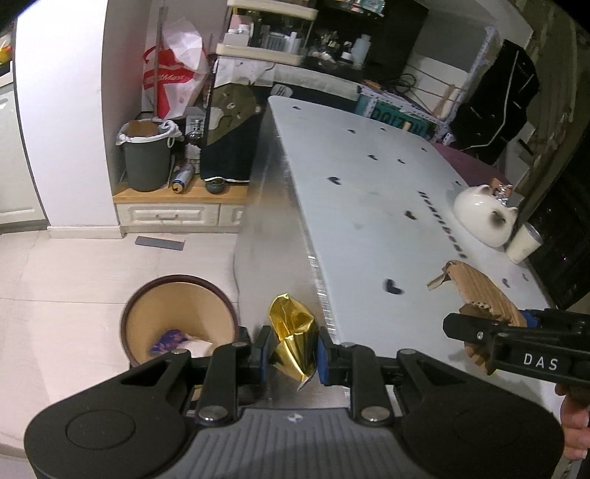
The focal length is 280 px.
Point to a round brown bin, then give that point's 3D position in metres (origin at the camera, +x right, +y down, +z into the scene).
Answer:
(177,324), at (-0.310, 0.146, 0.676)

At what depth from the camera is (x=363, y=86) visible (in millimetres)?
912

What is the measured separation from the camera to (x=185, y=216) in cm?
119.9

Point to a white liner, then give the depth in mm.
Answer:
(128, 139), 839 mm

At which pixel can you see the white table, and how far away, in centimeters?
(369, 221), 46.8 centimeters

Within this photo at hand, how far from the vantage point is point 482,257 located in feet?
1.739

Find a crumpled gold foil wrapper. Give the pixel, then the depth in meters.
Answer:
(293, 337), 0.130 meters

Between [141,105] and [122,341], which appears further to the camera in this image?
[141,105]

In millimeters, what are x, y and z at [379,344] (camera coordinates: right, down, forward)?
(103, 91, 315)

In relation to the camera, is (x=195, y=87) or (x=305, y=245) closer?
(x=305, y=245)

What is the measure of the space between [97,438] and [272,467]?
0.040 meters

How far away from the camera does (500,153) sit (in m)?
1.103

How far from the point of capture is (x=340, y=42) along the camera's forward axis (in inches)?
33.02

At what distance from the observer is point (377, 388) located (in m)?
0.072

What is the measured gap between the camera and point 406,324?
0.345 meters

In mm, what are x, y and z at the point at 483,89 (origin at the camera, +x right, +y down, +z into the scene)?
(840, -803, 809)

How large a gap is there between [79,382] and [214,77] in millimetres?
1238

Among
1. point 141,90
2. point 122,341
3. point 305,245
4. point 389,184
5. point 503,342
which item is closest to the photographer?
point 503,342

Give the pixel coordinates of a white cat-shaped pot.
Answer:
[483, 217]

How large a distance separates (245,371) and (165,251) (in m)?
1.251

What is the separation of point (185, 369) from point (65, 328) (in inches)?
46.66

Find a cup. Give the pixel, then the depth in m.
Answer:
[522,243], 0.537 m

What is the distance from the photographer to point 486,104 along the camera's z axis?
34.02 inches
